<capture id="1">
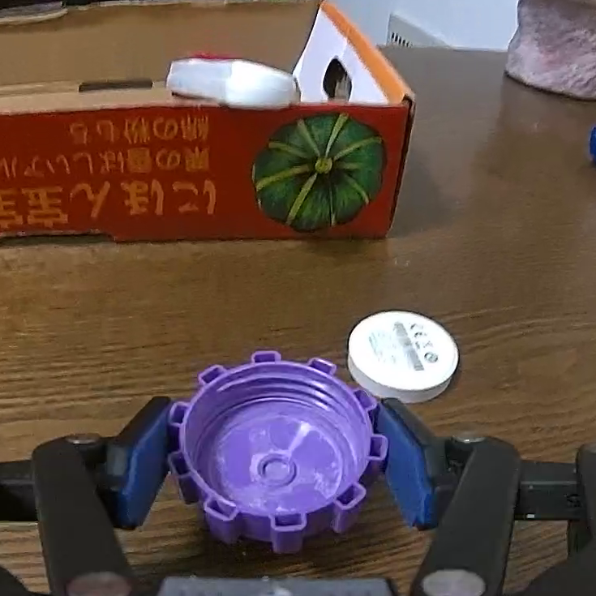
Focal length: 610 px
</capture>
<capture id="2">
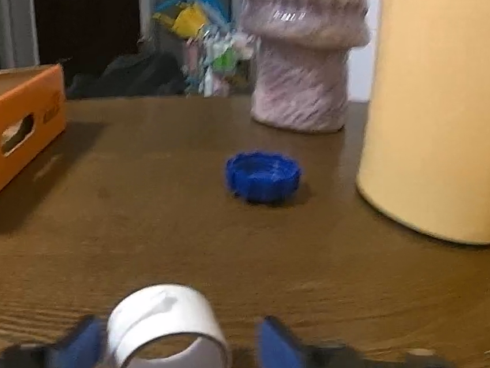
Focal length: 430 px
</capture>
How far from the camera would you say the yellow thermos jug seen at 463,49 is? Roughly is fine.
20 centimeters, roughly.
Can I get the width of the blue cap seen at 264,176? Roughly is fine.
5 centimeters, roughly.
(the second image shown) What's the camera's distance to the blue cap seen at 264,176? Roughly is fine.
I'd estimate 30 centimeters.
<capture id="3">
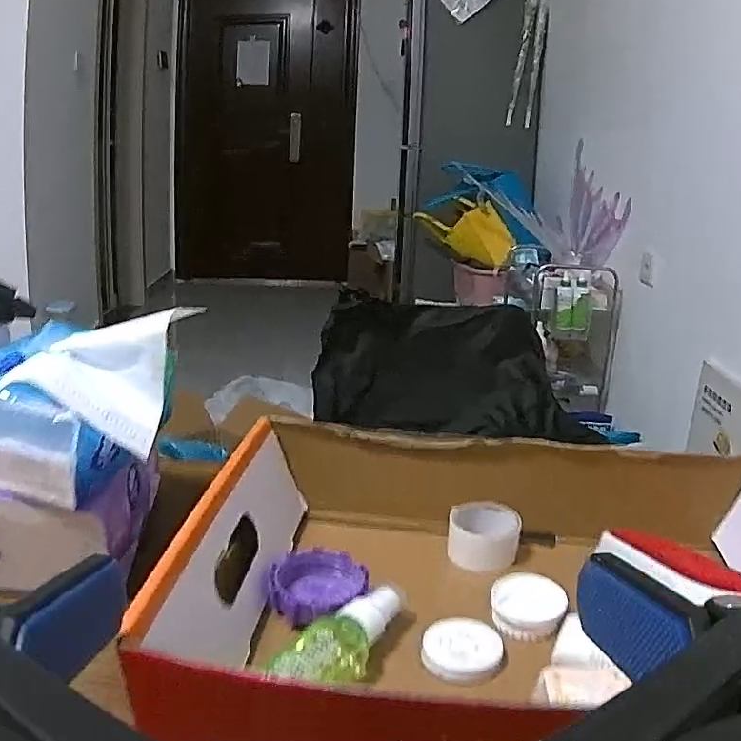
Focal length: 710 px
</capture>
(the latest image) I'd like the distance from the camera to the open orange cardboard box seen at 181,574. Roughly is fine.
The depth is 29 centimeters.
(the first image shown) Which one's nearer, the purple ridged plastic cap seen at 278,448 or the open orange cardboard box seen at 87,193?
The purple ridged plastic cap is the nearer one.
